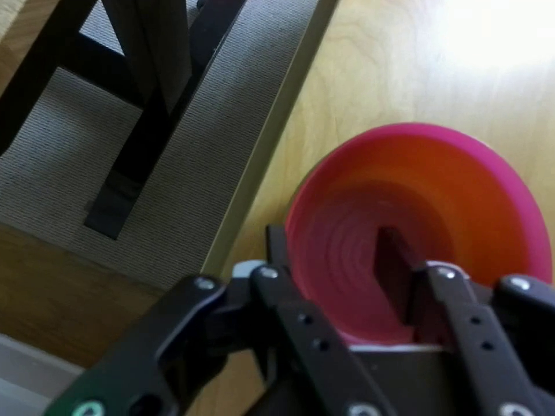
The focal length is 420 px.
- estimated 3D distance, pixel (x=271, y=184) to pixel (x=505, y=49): 6 in.
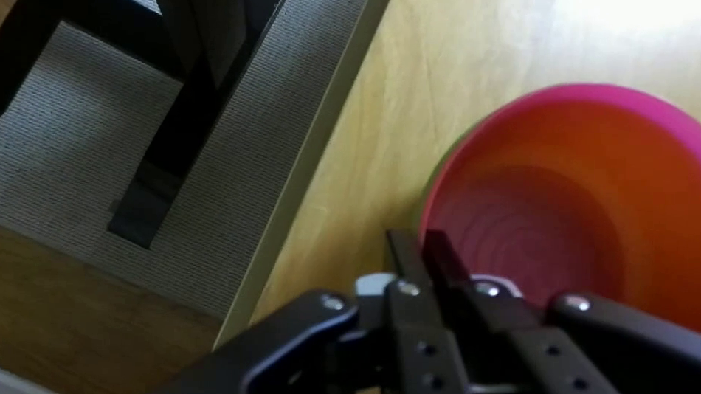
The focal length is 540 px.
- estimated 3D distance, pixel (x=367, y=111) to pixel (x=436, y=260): 4 in.
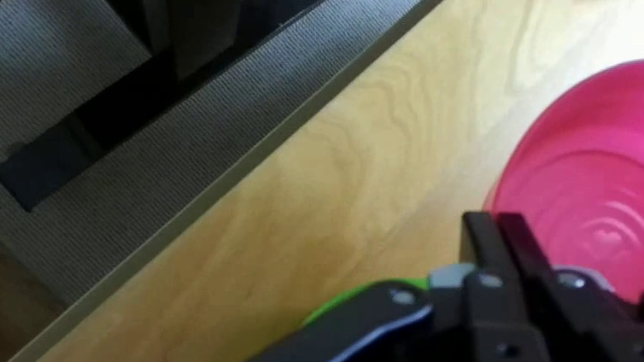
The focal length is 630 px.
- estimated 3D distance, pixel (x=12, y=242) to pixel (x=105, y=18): 15 in.
